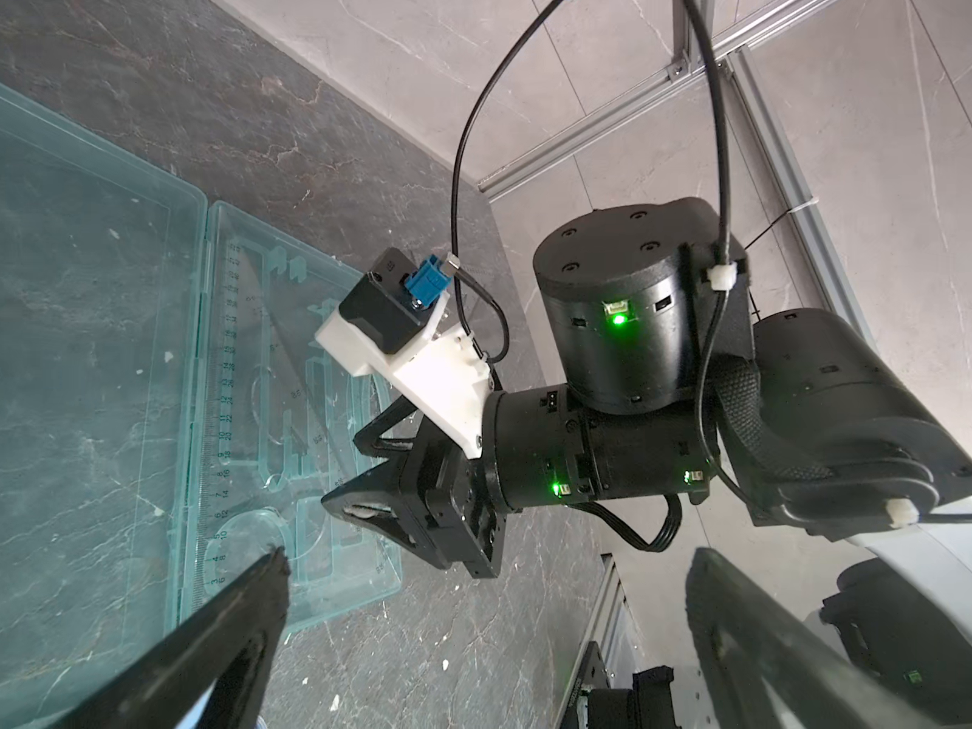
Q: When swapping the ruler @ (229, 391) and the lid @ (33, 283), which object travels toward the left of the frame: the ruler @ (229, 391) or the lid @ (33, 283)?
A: The ruler
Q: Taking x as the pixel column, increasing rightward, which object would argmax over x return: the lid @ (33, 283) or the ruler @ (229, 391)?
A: The ruler
